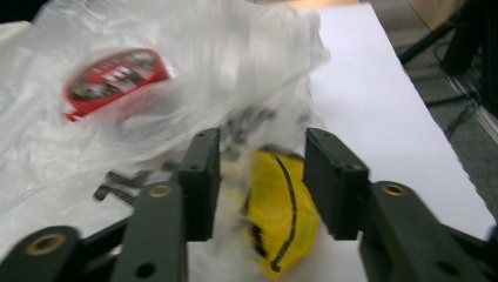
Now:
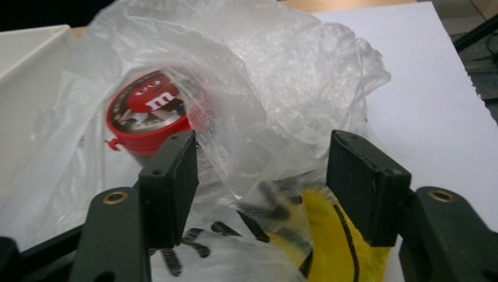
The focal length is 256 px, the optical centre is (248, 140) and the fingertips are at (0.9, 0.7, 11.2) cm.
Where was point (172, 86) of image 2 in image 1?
[131, 62]
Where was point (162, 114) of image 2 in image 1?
[120, 84]
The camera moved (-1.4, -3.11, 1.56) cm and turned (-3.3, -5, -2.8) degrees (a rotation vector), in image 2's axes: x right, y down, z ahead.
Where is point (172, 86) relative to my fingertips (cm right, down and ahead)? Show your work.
In image 1: (131, 62)
Lens distortion: small
With the camera's turn undone = (131, 62) rotated by (3.3, 5, 2.8) degrees = (159, 44)
Parallax in y = 44 − 86 = -42 px
Pixels from centre = 44 − 140 = -96 px
Depth = (focal length × move down − pixels from centre × move ahead) / parallax = (256 × (-3.11) − (-96) × 1.56) / (-42) = (-796.16 − (-149.76)) / (-42) = -646.4 / (-42) = 15.4 cm
Right of the camera = (x − centre x) × depth / focal length = (172 − 248) × 15.4 / 256 = -4.6 cm
Down from the camera = (y − centre y) × depth / focal length = (86 − 140) × 15.4 / 256 = -3.2 cm
Offset = (right, down, depth) − fingertips = (-4.6, -3.2, 15.4) − (0.9, 0.7, 11.2) = (-5.5, -3.9, 4.2) cm
Between the fingers? no
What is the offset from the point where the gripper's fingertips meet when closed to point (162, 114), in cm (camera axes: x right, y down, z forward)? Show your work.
In image 1: (120, 84)
Lens distortion: small
With the camera's turn undone = (120, 84) rotated by (3.3, 5, 2.8) degrees = (148, 65)
Parallax in y = 65 − 114 = -49 px
Pixels from centre = 65 − 140 = -75 px
Depth = (focal length × move down − pixels from centre × move ahead) / parallax = (256 × (-3.11) − (-75) × 1.56) / (-49) = (-796.16 − (-117)) / (-49) = -679.16 / (-49) = 13.9 cm
Right of the camera = (x − centre x) × depth / focal length = (162 − 248) × 13.9 / 256 = -4.7 cm
Down from the camera = (y − centre y) × depth / focal length = (114 − 140) × 13.9 / 256 = -1.4 cm
Offset = (right, down, depth) − fingertips = (-4.7, -1.4, 13.9) − (0.9, 0.7, 11.2) = (-5.6, -2.1, 2.7) cm
Between the fingers? no
